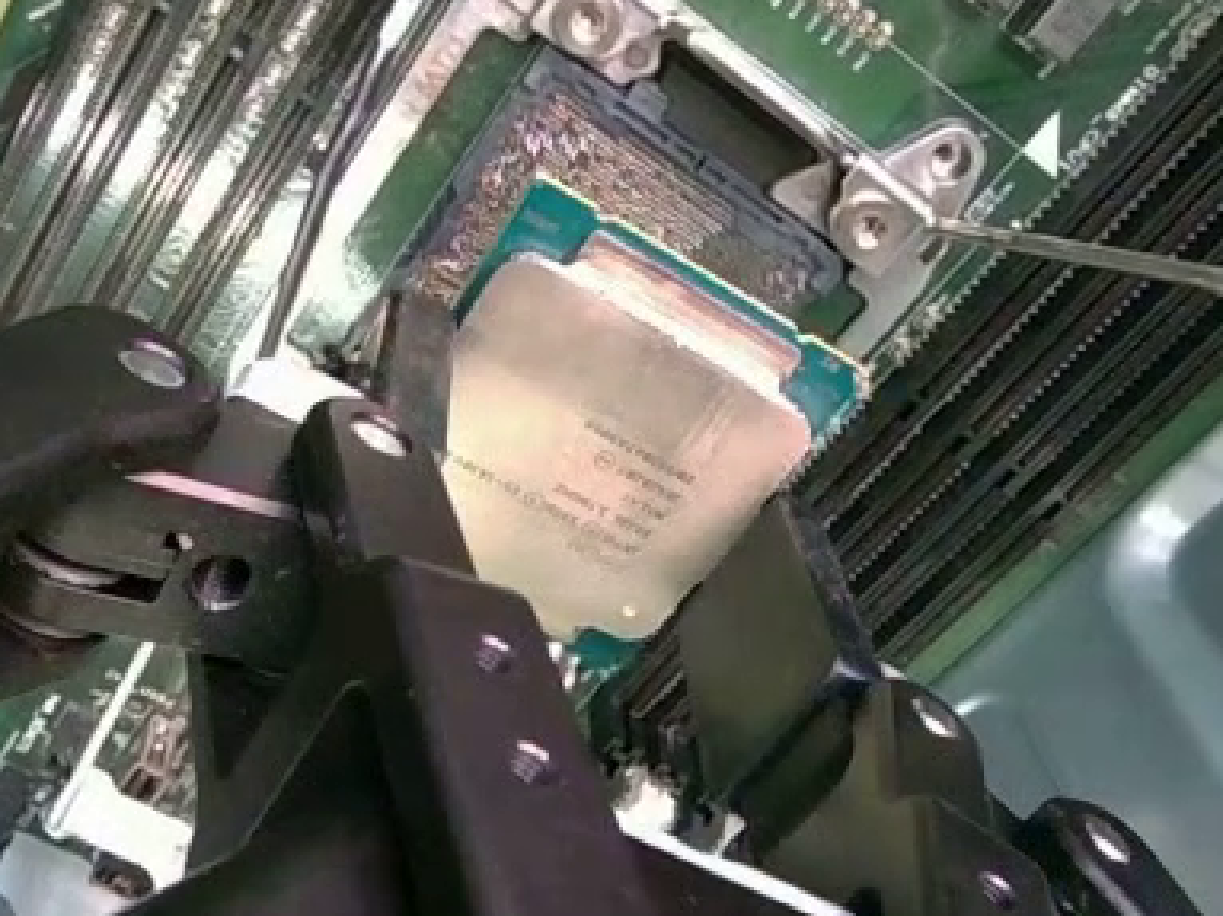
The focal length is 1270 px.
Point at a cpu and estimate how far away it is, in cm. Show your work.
Position in the image: (665, 397)
Endpoints: (458, 323), (742, 524)
Size in pixels = √((742 − 458)² + (524 − 323)²) = 348 px
Real size ≈ 4.2 cm
Distance = focal length × real size ÷ size in pixels = 1270 × 4.2 ÷ 348 = 15.3 cm
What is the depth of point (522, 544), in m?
0.154
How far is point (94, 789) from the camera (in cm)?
17.1
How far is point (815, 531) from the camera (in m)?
0.147
